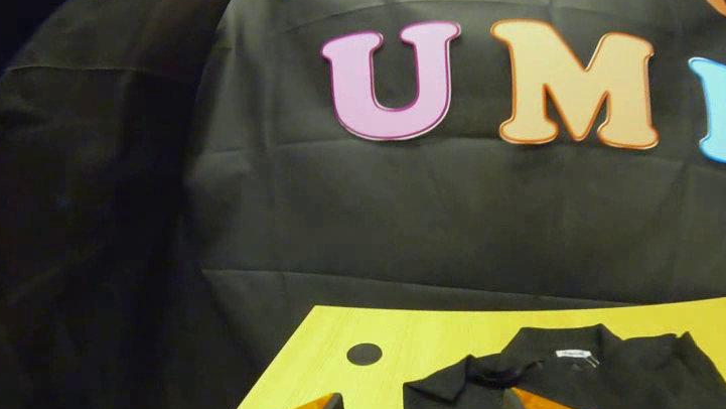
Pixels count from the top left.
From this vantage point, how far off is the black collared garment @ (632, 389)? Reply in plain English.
The distance from the camera to the black collared garment @ (632, 389) is 19.9cm.
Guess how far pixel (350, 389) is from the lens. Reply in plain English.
The distance from the camera to pixel (350, 389) is 31.8cm.
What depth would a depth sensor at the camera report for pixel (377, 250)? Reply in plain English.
Pixel (377, 250) is at a depth of 69.2cm.
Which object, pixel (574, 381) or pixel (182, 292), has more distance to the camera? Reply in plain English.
Between pixel (182, 292) and pixel (574, 381), the one that lies farther from the camera is pixel (182, 292).
